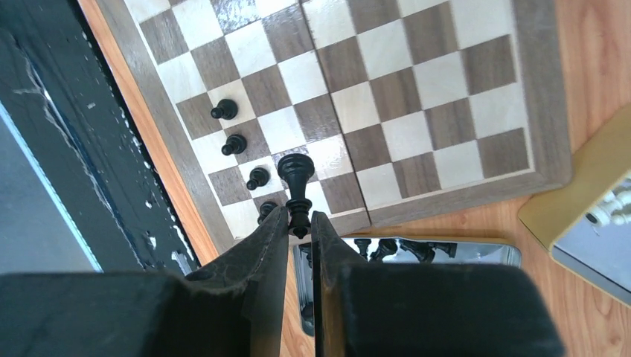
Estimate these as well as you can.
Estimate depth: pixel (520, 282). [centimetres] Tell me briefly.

Pixel (520, 282) sits about 3.3 cm away.

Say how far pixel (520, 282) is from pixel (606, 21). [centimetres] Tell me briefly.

I'd say 26.6 cm.

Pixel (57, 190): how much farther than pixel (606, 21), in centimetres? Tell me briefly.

Pixel (57, 190) is farther by 12.2 cm.

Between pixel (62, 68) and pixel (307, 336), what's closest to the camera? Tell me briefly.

Pixel (62, 68) is the nearer one.

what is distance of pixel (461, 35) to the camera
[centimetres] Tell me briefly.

Approximately 20.1 cm.

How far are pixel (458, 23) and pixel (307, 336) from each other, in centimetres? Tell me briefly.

~32.2 cm

